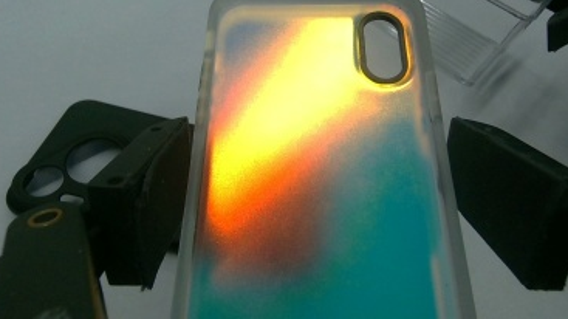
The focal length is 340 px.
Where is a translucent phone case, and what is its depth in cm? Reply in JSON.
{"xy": [319, 180], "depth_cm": 8.3}
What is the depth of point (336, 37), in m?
0.10
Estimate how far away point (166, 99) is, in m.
0.23
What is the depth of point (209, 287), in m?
0.07
